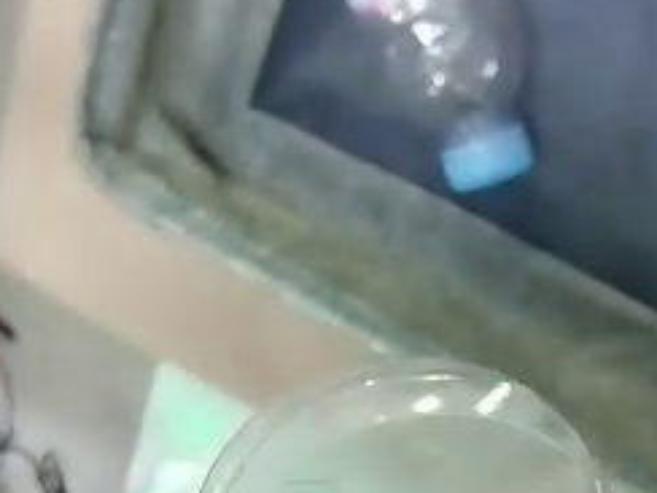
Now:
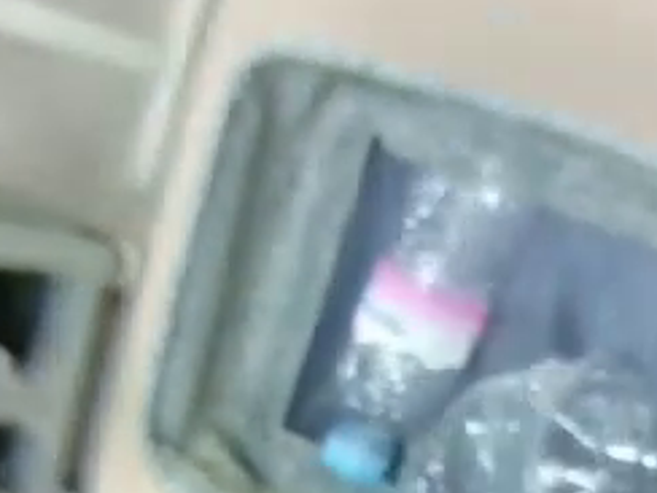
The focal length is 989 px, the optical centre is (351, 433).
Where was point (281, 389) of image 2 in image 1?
[247, 57]
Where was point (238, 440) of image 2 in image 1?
[191, 126]
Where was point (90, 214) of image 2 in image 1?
out of view
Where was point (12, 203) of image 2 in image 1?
out of view
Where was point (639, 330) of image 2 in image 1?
out of view
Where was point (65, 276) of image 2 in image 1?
out of view
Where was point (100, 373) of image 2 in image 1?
out of view
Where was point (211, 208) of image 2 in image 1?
out of view
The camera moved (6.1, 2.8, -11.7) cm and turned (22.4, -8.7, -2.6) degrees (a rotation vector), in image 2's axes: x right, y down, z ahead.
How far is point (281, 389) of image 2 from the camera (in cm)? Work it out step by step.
Match in image 1: (247, 57)
Lens distortion: too large to triangulate
Depth by eye ~ 53.6 cm
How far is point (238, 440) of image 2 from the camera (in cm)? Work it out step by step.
Match in image 1: (191, 126)
Lens distortion: too large to triangulate
Depth by eye ~ 54.4 cm
